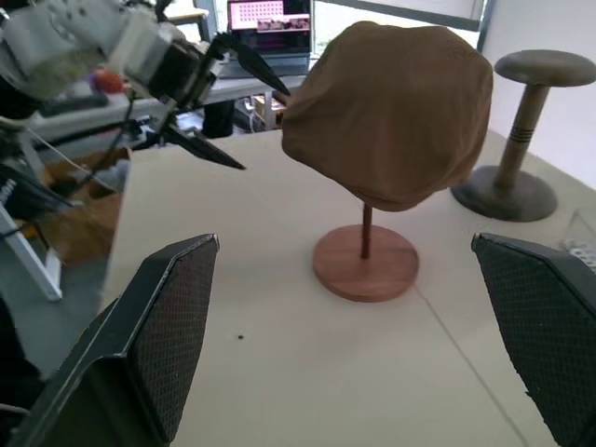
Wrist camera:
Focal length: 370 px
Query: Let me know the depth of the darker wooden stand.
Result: 55.1 cm
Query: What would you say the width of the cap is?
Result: 18.6 cm
